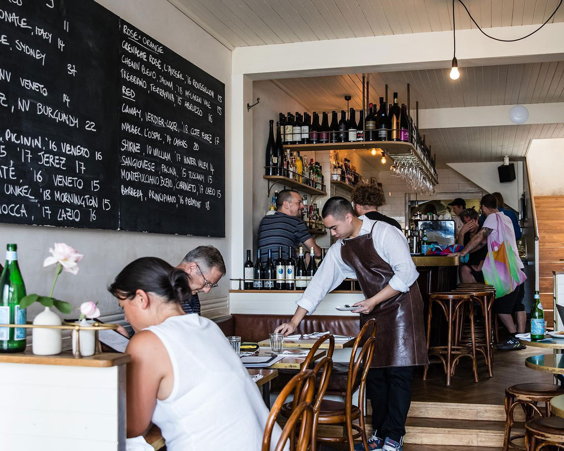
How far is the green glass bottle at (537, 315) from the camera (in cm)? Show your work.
Opposite edges: (538, 290), (537, 340)
Actual size ≈ 27.7 cm
Apparent size = √((538 - 537)² + (340 - 290)²) = 50 px
Focal length ≈ 610 px
Depth = focal length · actual size / apparent size = 610 · 27.7 / 50 = 337.9 cm
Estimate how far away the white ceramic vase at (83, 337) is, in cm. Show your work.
Opposite edges: (83, 319), (84, 356)
Actual size ≈ 10.1 cm
Apparent size = √((84 - 83)² + (356 - 319)²) = 37 px
Depth = focal length · actual size / apparent size = 610 · 10.1 / 37 = 166.5 cm
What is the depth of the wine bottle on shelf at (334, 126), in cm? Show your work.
Opposite edges: (334, 110), (334, 142)
Actual size ≈ 34.0 cm
Apparent size = 142 - 110 = 32 px
Depth = focal length · actual size / apparent size = 610 · 34.0 / 32 = 648.1 cm
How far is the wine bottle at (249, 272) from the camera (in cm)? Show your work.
Opposite edges: (248, 249), (248, 289)
Actual size ≈ 34.9 cm
Apparent size = 289 - 249 = 40 px
Depth = focal length · actual size / apparent size = 610 · 34.9 / 40 = 532.2 cm
